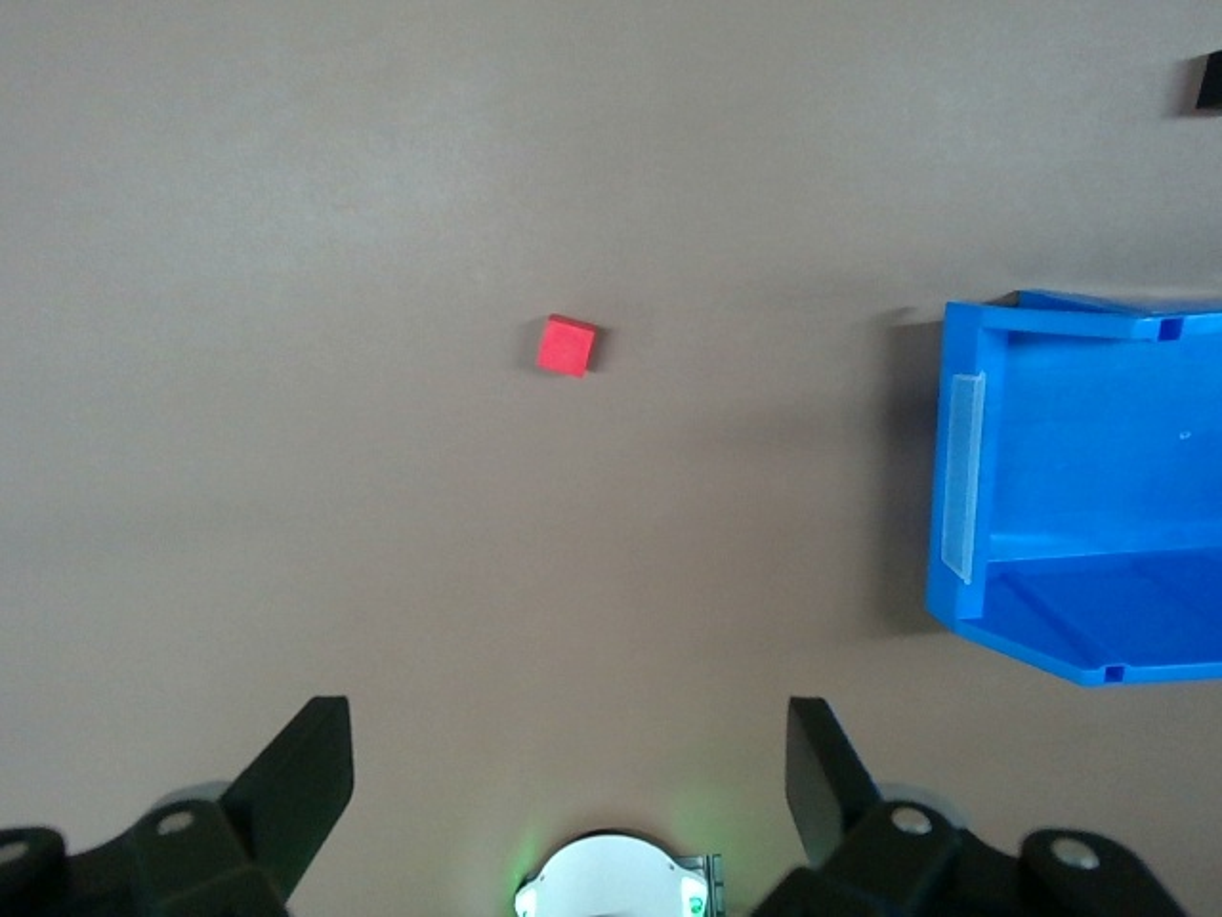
[request] Please work out how wide the red cube is. (Unit: inches) Tell me briefly.
[reply] Close to 1.4 inches.
